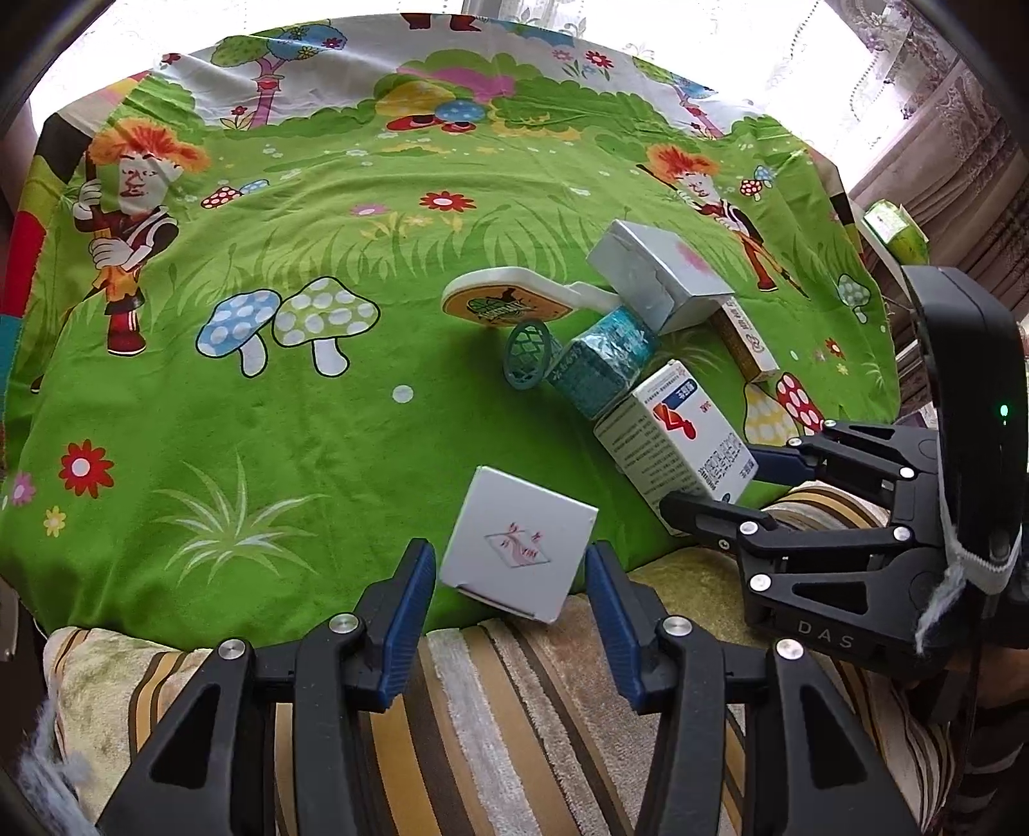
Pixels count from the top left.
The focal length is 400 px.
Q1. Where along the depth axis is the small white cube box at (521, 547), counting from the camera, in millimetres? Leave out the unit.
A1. 111

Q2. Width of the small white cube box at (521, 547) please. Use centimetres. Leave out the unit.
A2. 3.7

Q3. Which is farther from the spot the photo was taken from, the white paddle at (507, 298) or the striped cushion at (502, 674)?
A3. white paddle

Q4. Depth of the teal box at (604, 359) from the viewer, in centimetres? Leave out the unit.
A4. 15.6

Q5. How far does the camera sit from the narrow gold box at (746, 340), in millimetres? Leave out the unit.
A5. 236

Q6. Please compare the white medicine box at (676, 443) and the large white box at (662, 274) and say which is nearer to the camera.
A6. white medicine box

